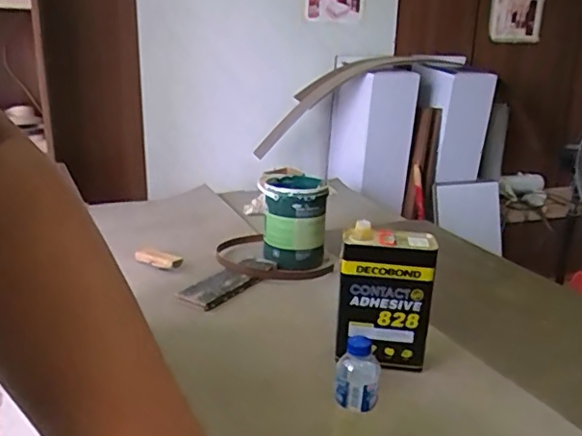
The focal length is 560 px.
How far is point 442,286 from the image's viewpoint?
1.329 m

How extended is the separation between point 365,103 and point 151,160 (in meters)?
0.958

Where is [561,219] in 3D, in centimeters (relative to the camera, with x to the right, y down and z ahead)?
(121.8, 0.7, 253.4)

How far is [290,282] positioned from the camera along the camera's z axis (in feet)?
4.448

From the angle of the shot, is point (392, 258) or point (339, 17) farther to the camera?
point (339, 17)

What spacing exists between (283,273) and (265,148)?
1.070m

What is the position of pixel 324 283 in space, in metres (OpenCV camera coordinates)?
(0.081, 0.159, 1.361)

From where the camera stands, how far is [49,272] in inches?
10.97

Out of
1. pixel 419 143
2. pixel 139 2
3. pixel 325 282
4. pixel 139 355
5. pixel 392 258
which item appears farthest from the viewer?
pixel 419 143

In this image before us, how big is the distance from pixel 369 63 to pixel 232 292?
1.498 m

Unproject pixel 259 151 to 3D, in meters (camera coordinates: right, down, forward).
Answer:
(-0.134, -0.283, 2.382)

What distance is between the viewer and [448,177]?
8.528ft

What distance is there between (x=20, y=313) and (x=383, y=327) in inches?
31.95

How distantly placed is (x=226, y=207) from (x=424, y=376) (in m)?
1.131

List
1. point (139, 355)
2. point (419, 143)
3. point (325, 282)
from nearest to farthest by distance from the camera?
point (139, 355) → point (325, 282) → point (419, 143)

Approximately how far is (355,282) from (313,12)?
192.5 centimetres

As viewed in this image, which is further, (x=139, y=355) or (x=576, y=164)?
(x=576, y=164)

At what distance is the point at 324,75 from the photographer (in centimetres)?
257.6

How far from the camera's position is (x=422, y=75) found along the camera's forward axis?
257.7 centimetres

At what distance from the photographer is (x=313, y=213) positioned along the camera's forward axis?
1.452 meters

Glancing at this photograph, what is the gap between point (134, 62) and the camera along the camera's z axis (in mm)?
2338

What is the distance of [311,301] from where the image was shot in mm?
1328

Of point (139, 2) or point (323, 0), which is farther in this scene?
point (323, 0)
